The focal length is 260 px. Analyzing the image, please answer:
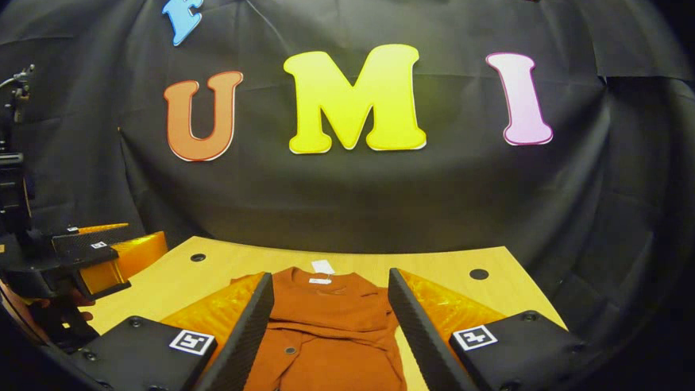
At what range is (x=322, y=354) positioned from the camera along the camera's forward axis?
1.223 ft

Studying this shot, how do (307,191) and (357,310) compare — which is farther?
(307,191)

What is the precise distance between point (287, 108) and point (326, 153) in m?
0.174

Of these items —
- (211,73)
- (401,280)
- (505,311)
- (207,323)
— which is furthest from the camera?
(211,73)

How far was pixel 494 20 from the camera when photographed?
0.501 metres

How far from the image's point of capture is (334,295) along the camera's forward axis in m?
0.555

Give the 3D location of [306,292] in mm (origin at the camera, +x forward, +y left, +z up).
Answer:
(562, 91, -261)

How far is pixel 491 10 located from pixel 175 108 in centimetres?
108.6

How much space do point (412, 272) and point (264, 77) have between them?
0.725m

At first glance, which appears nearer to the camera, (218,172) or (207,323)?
(207,323)

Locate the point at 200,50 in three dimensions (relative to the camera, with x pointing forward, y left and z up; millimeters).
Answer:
(590, 466, 515)

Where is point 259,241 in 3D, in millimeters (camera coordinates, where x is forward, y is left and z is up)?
(784, 281, -173)

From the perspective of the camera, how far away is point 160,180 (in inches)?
28.74

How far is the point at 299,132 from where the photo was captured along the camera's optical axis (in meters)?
0.647

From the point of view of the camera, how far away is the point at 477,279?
0.562 metres

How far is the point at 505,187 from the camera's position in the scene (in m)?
0.626

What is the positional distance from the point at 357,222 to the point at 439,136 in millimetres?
344

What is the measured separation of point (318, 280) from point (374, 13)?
0.841 m

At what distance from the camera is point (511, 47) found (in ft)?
1.696

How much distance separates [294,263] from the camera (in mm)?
710

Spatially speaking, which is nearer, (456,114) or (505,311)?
(505,311)

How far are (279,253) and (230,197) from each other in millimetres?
248

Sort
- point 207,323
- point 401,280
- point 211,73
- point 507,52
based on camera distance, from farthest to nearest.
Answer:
point 211,73, point 507,52, point 401,280, point 207,323
